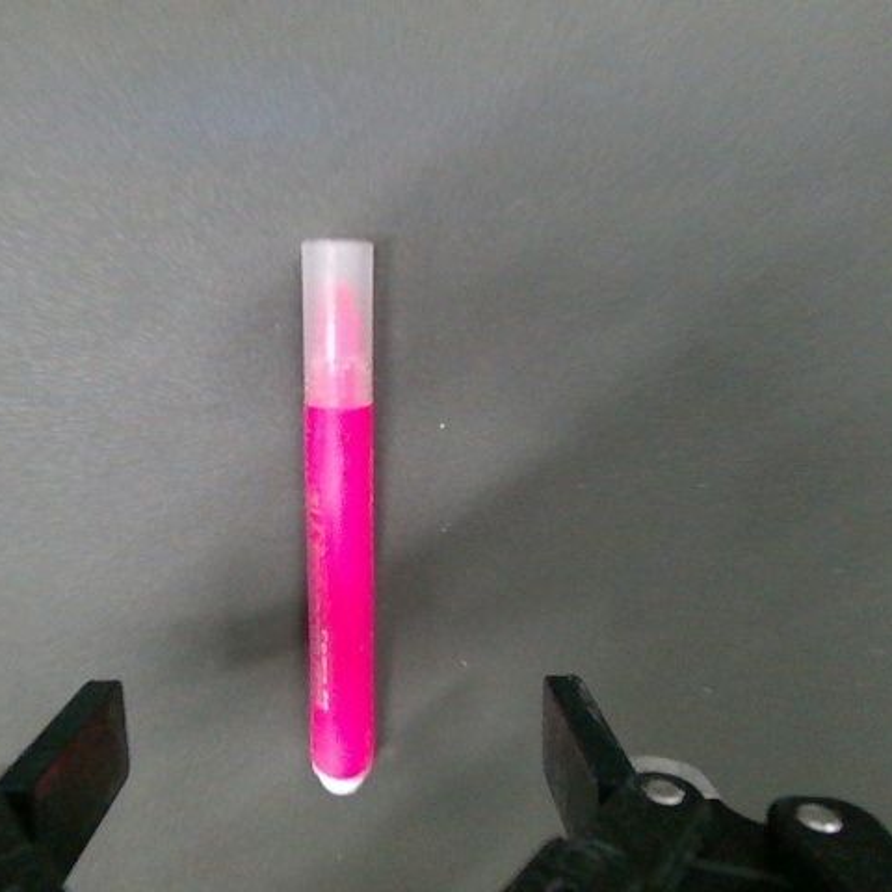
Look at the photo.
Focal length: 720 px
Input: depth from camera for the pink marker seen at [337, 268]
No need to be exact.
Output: 0.16 metres
